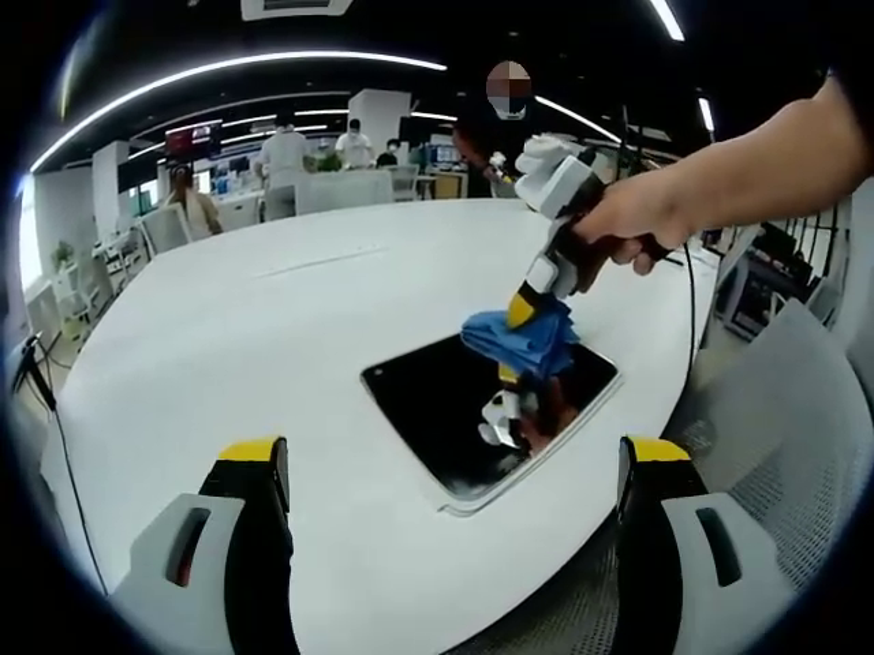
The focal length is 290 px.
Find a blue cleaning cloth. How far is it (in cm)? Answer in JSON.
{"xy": [536, 348], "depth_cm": 27.7}
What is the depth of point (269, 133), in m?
3.276
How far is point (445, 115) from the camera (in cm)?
422.5
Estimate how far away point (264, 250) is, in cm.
67.7
